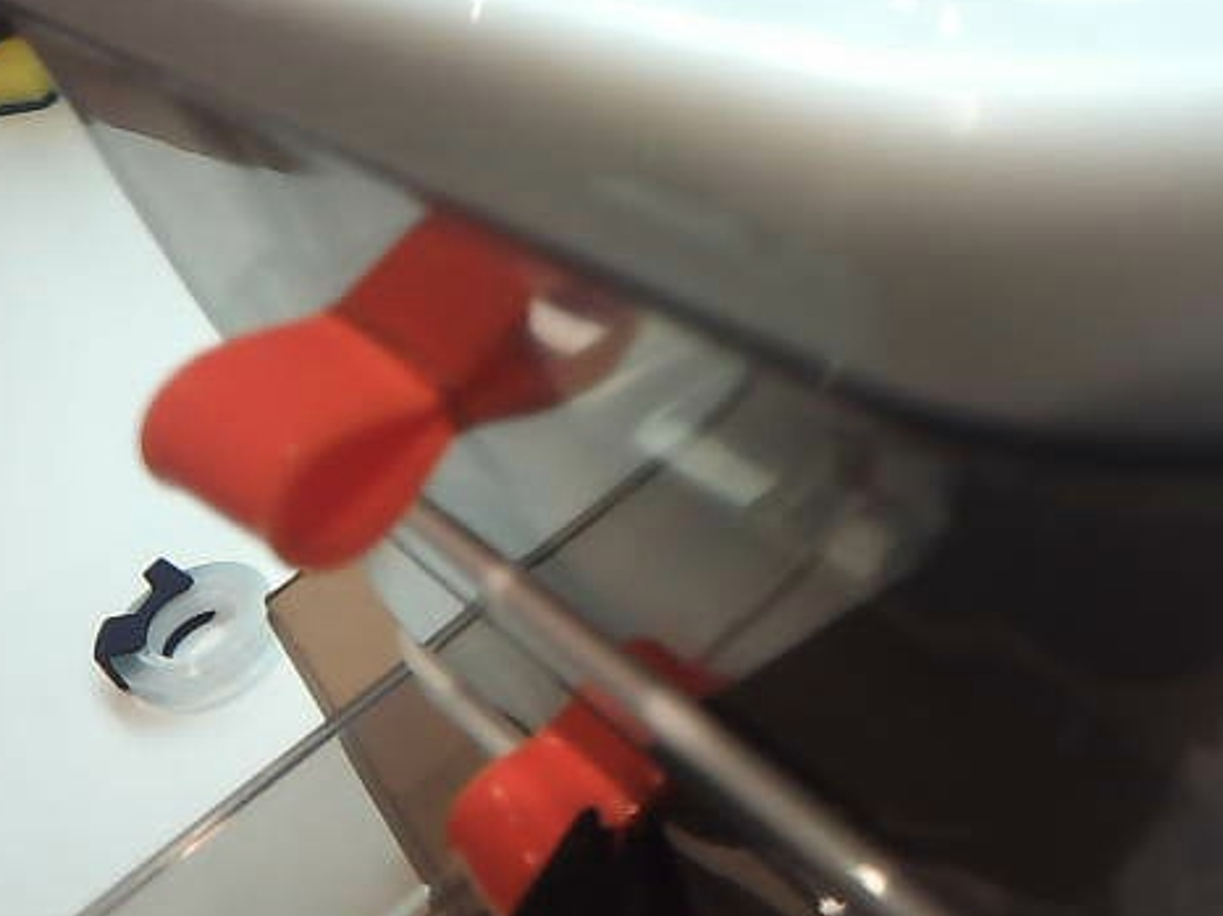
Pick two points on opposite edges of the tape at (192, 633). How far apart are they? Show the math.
Real span ≈ 4.6 cm
Edges: (180, 709), (191, 568)
Span in pixels = √((191 - 180)² + (709 - 568)²) = 141 px
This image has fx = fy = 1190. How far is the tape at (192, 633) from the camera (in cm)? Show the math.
Depth = focal length · real span / span in pixels = 1190 · 4.6 / 141 = 38.8 cm
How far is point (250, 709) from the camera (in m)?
0.355
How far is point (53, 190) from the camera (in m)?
0.703
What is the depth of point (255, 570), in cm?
39.6
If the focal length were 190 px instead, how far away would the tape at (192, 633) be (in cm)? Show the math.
Depth = focal length · real span / span in pixels = 190 · 4.6 / 141 = 6.2 cm
